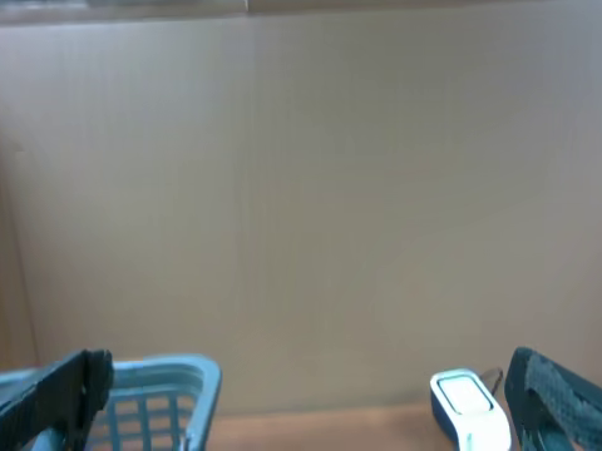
Tell me the distance from the viewpoint to pixel (312,30). In inches, please. Answer: ~29.4 inches
Need depth of pixel (210,217) from the camera. In inches, please. Answer: ~30.7 inches
Let me know the depth of pixel (561,143). In inches, please. Answer: ~30.1 inches
